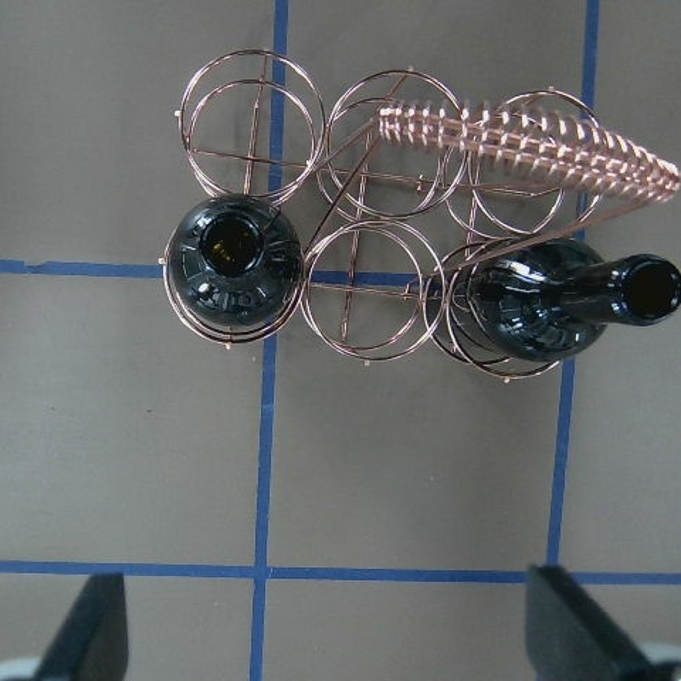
Prompt: Measure the sideways offset of the bottle near column 233, row 256 from the jaws.
Response: 2.8 centimeters left

Prompt: What's the approach-axis offset to the bottle near column 233, row 256 from the fingertips?
Response: Roughly 10.3 centimeters

Prompt: How far up or down in the gripper frame must the TCP shift to be aligned with the bottle near column 233, row 256?
Response: 8.3 centimeters up

